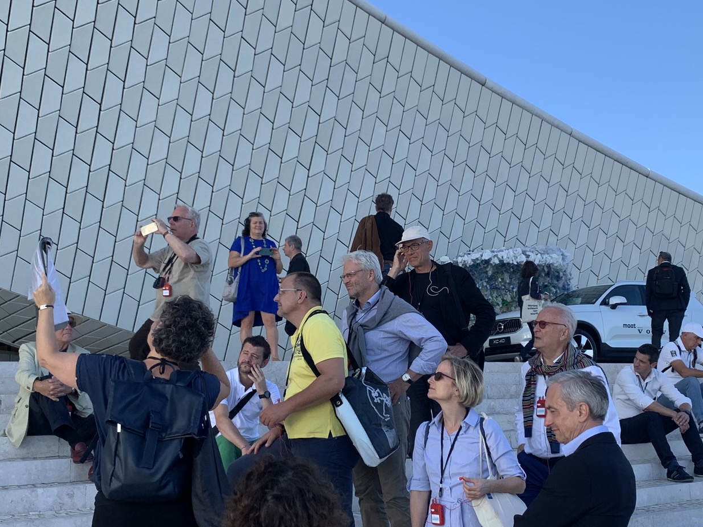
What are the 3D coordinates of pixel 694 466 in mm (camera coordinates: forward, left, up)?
(6924, -2632, -1559)

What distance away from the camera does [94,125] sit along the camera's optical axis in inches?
560

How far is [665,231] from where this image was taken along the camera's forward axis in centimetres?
2345

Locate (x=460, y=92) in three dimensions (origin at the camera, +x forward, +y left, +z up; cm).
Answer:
(1980, -236, 369)

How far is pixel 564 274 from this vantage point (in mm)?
18305

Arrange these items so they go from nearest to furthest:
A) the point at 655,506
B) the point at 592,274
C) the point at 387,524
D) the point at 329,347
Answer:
the point at 329,347, the point at 387,524, the point at 655,506, the point at 592,274

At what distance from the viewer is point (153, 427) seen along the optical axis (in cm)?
249

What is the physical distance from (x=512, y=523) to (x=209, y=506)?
3.98 ft

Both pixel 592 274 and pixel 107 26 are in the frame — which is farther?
pixel 592 274

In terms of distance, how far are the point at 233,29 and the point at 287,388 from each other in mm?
13172

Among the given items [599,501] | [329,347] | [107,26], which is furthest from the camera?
[107,26]

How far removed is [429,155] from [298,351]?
15958mm

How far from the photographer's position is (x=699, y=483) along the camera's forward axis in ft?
21.3

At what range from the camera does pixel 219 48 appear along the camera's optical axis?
15.7 meters

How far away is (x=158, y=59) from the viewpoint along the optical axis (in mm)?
14913

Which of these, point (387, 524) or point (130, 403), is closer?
point (130, 403)

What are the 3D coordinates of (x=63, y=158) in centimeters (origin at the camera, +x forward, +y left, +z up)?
(1390, 432, 158)

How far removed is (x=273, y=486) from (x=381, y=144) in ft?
55.3

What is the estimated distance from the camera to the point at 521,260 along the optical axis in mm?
17725

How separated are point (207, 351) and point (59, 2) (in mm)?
12170

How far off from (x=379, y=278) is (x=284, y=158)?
12979 millimetres

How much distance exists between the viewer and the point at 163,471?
2.46m

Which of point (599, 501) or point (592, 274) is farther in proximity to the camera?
point (592, 274)
